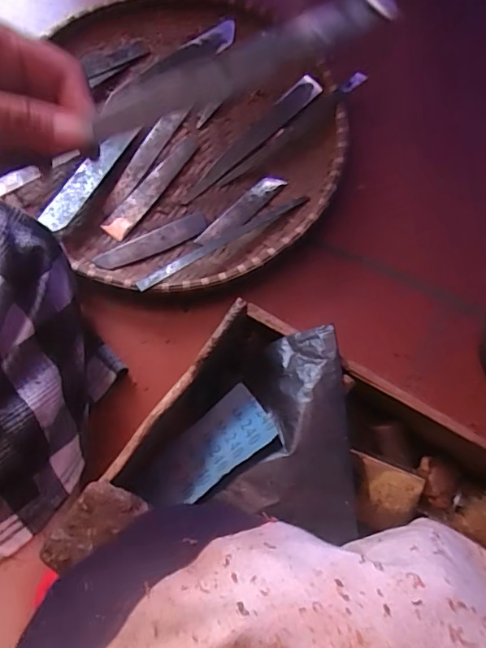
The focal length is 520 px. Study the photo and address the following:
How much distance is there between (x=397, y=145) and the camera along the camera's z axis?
0.560m

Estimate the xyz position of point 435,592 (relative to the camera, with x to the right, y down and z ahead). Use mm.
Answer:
(89, 124, 239)

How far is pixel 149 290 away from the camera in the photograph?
0.460m

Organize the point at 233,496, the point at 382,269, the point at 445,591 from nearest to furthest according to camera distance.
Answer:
the point at 445,591 → the point at 233,496 → the point at 382,269

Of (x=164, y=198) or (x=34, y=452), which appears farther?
(x=164, y=198)

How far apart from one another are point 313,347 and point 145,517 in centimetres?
16.3

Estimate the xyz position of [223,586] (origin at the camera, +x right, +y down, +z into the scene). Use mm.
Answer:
(-9, 128, 252)

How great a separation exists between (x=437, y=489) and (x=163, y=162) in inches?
15.09

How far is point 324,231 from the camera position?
0.522 metres

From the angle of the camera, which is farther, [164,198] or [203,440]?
[164,198]

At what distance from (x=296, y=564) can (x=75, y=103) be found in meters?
0.240

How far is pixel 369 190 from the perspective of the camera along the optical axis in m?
0.537

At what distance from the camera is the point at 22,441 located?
0.342 metres

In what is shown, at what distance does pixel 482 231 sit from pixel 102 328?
0.459m

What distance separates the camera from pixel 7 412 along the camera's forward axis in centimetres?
33.9

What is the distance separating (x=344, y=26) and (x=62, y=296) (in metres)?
0.260

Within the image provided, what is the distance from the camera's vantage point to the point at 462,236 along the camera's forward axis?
2.027ft

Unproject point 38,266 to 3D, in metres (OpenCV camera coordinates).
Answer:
(-0.143, -0.040, 0.363)

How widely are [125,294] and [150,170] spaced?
0.135 m

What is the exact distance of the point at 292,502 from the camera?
33.4cm

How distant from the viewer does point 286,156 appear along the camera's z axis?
512mm

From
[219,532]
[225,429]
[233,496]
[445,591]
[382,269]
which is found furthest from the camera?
[382,269]

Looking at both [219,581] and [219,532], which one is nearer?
[219,581]
